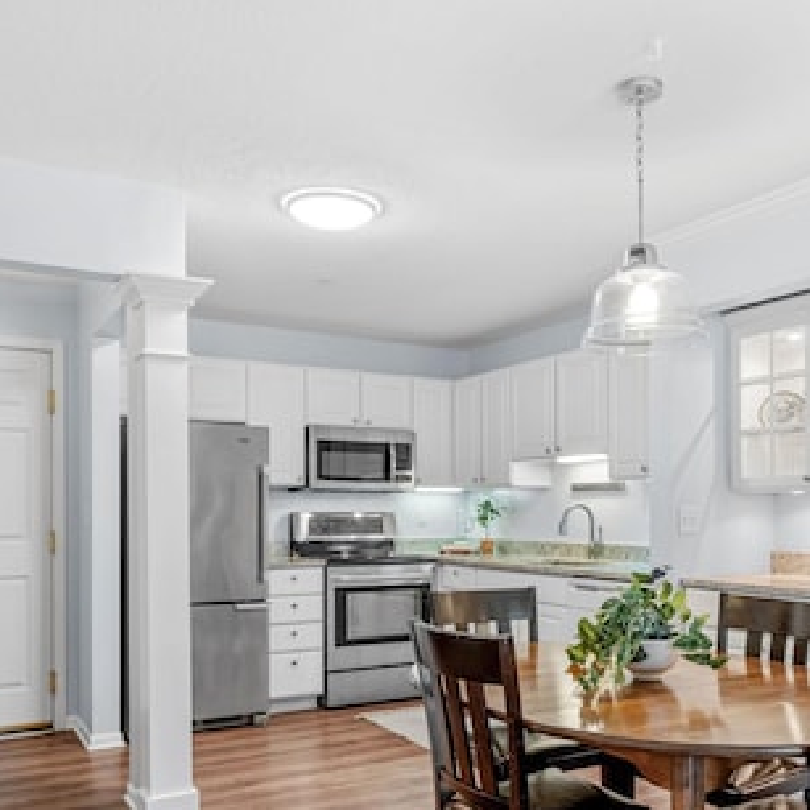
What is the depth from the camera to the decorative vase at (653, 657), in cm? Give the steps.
Edge pixels: (631, 660), (678, 660)
Actual span across the line of sight ≈ 12.2 cm
Span in pixels = 678 - 631 = 47 px
Focal length ≈ 890 px
Distance from the camera = focal length * actual span / span in pixels = 890 * 12.2 / 47 = 231.0 cm
